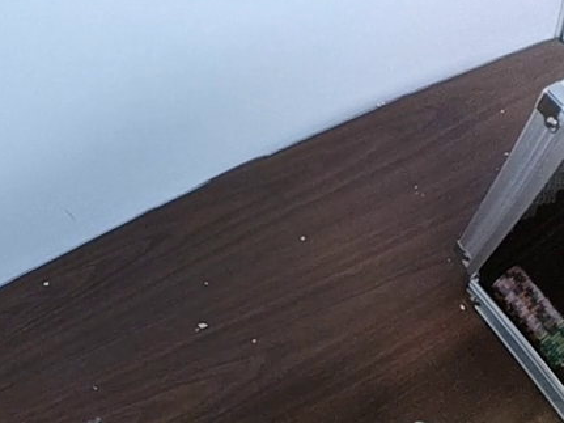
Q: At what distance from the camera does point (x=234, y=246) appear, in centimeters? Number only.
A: 47.2
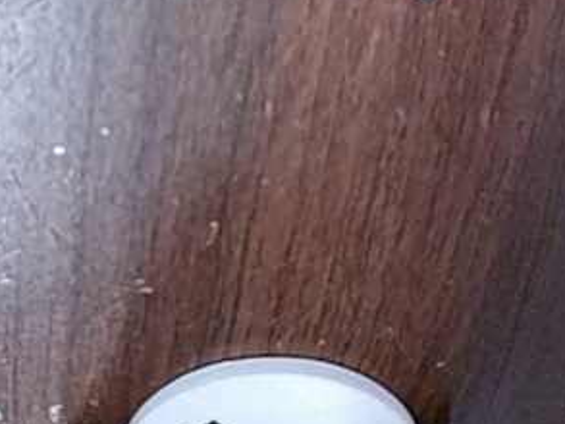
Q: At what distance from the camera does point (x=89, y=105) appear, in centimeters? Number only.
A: 7.5
